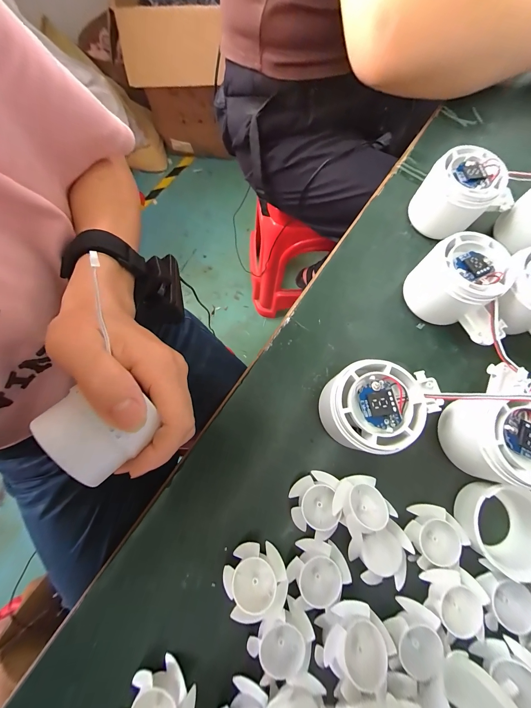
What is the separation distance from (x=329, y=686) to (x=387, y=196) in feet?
1.293

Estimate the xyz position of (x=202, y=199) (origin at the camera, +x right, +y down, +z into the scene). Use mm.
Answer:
(-288, -709, 1192)

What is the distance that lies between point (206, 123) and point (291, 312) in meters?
1.247

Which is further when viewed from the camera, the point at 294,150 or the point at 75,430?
the point at 294,150

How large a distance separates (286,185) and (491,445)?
547 millimetres

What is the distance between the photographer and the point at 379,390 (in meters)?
0.166

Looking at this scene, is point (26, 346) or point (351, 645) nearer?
point (351, 645)

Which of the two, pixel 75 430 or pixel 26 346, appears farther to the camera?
pixel 26 346

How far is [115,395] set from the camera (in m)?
0.126

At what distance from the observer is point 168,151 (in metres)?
1.183

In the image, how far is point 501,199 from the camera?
24.6 cm

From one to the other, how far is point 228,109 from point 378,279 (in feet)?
1.695

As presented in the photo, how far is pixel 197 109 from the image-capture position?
39.92 inches

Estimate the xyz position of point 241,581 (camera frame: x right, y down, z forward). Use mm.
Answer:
(-16, 149, 169)

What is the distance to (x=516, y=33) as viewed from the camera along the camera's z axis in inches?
10.31

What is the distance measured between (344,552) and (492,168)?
1.068 ft

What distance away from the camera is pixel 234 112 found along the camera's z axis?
0.497 meters

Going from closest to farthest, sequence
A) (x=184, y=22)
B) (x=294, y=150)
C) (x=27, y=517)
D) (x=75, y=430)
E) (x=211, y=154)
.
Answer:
1. (x=75, y=430)
2. (x=27, y=517)
3. (x=294, y=150)
4. (x=184, y=22)
5. (x=211, y=154)

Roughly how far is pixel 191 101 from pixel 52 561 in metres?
1.405

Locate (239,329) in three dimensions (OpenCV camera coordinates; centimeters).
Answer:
(-10.3, -9.7, 101.6)

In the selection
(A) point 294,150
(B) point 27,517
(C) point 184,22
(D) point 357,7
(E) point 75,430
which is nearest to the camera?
(E) point 75,430

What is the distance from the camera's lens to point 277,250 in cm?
72.0

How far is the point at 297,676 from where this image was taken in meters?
0.155
